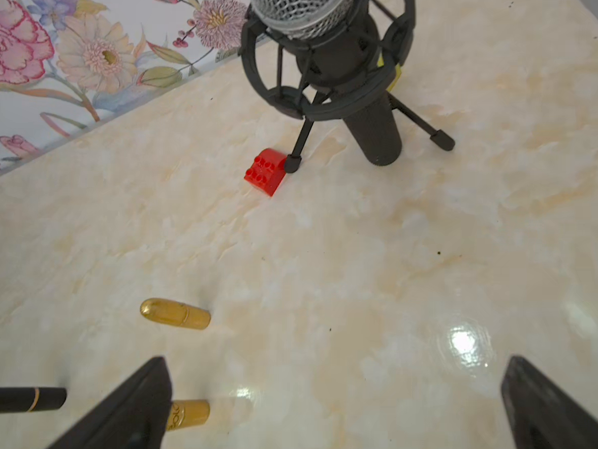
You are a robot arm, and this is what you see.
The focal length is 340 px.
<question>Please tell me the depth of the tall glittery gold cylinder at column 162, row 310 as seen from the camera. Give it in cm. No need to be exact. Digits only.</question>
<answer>28</answer>
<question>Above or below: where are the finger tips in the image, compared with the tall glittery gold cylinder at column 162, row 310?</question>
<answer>below</answer>
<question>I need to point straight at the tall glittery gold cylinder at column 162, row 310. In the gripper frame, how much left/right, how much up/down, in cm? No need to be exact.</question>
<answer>15 left, then 12 down</answer>
